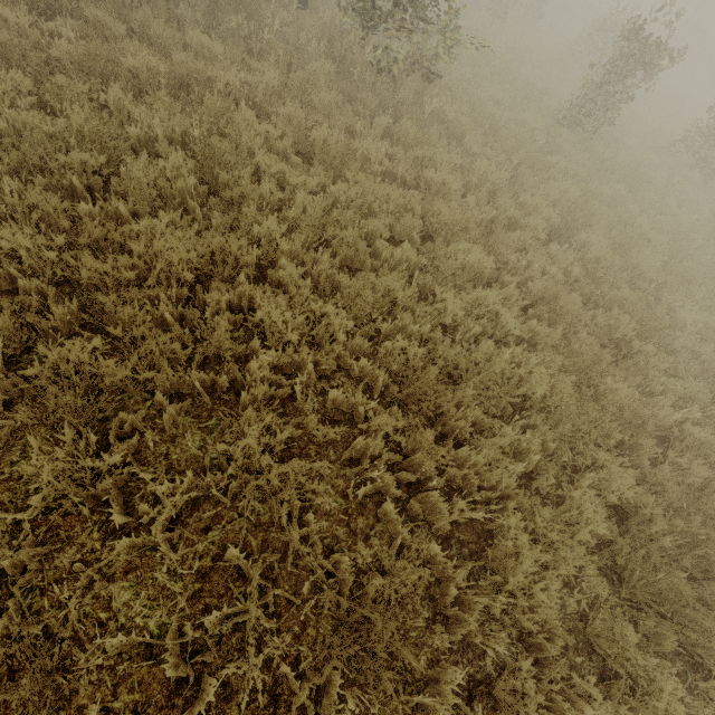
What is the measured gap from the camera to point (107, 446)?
288 centimetres

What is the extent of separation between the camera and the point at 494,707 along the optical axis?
2727 millimetres

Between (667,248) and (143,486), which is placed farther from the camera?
(667,248)

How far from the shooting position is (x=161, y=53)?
20.5 ft

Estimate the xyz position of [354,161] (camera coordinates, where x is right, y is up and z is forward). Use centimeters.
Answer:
(-5, 331, 604)

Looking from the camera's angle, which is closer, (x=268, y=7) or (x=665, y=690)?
(x=665, y=690)

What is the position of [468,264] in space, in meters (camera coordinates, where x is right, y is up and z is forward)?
(1.61, 1.35, 5.17)

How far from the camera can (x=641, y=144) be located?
1390cm

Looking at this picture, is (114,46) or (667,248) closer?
(114,46)

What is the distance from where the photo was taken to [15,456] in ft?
8.70

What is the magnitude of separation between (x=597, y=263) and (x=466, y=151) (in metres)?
3.81

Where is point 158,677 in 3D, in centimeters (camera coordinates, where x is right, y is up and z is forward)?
(-126, -203, 226)

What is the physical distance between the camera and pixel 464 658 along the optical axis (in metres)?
2.84

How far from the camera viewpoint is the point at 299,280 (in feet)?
13.6

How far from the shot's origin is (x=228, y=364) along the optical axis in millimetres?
3594

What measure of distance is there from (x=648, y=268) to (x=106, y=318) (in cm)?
885

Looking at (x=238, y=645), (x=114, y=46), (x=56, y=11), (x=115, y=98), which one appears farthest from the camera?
(x=56, y=11)

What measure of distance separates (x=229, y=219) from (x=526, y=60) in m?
16.5

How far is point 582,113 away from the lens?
10203 millimetres

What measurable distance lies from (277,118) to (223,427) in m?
5.57

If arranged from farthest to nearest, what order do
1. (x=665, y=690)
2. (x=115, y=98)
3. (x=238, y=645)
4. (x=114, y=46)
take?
1. (x=114, y=46)
2. (x=115, y=98)
3. (x=665, y=690)
4. (x=238, y=645)

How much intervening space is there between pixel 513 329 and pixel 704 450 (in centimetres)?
280
